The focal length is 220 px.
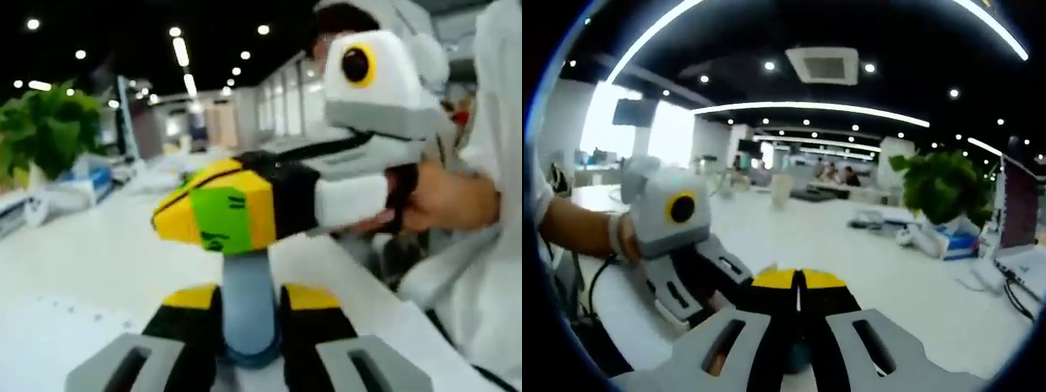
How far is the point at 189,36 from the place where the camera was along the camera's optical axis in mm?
3118

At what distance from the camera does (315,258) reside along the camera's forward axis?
0.584 ft

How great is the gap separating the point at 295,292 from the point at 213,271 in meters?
0.087

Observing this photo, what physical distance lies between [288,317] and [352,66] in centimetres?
13.9

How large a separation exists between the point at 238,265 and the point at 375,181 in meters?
0.067

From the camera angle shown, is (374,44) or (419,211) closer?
(374,44)

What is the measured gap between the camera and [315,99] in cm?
411.4

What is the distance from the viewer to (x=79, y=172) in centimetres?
32.6

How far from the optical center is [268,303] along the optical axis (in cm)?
8.0

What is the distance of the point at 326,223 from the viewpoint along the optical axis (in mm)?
85

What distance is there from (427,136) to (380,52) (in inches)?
2.19

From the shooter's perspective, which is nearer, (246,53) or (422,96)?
(422,96)

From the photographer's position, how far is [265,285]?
85mm

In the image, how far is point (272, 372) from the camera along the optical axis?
3.16 inches

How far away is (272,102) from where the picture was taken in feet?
17.058

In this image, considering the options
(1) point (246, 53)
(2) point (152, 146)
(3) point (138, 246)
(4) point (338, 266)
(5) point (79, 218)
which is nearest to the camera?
(4) point (338, 266)

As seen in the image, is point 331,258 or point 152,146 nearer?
point 331,258

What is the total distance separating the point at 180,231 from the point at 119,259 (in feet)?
0.491

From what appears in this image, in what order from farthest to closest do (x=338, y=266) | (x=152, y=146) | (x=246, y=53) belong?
1. (x=246, y=53)
2. (x=152, y=146)
3. (x=338, y=266)

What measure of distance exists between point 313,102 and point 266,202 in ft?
15.196

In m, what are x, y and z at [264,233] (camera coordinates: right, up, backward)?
(0.001, -0.014, -0.081)

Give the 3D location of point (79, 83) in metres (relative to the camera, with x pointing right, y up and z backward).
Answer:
(-4.023, 2.391, -3.191)

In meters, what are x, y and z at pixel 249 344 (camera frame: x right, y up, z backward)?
(-0.004, -0.055, -0.069)
